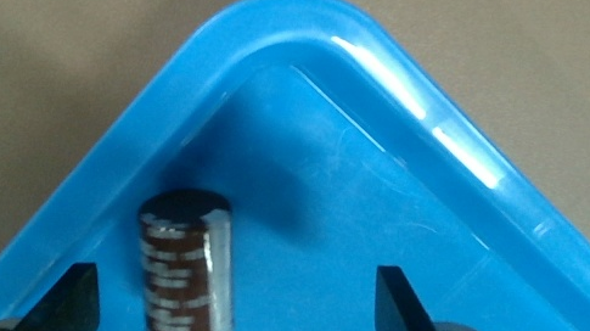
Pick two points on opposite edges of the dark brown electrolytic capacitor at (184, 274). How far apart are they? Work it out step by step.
Physical size ≈ 2.6 cm
Edge pixels: (144, 275), (232, 273)
Size in pixels = sqrt((232 - 144)^2 + (275 - 273)^2) = 88 px
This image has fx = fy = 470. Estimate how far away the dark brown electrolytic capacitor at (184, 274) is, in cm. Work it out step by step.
Distance = focal length * physical size / size in pixels = 470 * 2.6 / 88 = 13.9 cm
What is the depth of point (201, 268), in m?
0.136
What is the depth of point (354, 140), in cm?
16.7
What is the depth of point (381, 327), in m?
0.142
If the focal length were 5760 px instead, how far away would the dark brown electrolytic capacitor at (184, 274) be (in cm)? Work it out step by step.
Distance = focal length * physical size / size in pixels = 5760 * 2.6 / 88 = 170.2 cm
